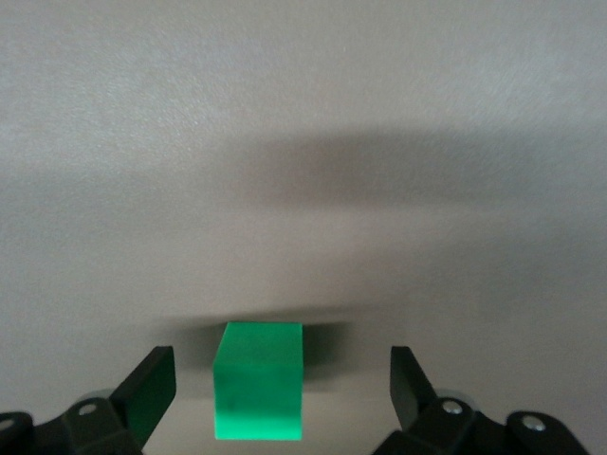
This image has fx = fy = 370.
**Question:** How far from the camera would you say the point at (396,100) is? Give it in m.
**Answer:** 0.137 metres

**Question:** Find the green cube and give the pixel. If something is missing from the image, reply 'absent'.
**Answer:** (258,381)

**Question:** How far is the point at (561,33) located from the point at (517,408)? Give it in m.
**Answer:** 0.156 metres

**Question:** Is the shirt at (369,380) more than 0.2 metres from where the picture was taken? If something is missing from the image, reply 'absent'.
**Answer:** absent

